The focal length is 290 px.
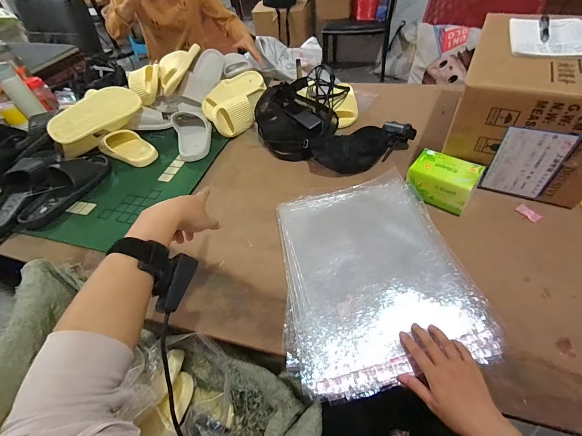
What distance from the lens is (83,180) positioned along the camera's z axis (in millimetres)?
793

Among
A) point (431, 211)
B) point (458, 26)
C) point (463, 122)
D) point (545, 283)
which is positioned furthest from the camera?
point (458, 26)

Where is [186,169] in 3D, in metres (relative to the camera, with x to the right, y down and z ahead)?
(-0.290, -0.137, 0.810)

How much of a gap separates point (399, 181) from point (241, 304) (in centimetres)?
43.5

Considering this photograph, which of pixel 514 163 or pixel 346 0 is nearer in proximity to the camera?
pixel 514 163

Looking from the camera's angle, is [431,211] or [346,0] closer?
[431,211]

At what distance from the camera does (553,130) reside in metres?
0.481

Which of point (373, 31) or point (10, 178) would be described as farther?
point (373, 31)

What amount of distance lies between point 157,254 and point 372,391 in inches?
14.53

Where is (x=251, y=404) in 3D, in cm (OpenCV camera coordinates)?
(-7.6, 36.2, 56.8)

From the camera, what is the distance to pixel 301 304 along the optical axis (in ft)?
1.718

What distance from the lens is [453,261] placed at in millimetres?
524

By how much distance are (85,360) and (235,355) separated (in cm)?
41.5

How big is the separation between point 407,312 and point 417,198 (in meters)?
0.253

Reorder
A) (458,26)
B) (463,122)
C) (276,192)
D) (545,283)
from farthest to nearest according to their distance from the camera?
(458,26) > (276,192) > (463,122) > (545,283)

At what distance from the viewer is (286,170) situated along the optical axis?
769 millimetres

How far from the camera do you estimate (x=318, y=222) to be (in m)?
0.628

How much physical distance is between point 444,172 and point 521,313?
0.938 feet

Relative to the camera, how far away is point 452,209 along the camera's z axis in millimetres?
596

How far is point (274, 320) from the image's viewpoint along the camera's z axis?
52.6 centimetres

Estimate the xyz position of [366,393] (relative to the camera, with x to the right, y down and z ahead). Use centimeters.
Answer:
(11.5, 26.6, 43.5)

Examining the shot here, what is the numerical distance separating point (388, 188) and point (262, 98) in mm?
470

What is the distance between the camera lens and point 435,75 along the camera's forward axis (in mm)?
1168
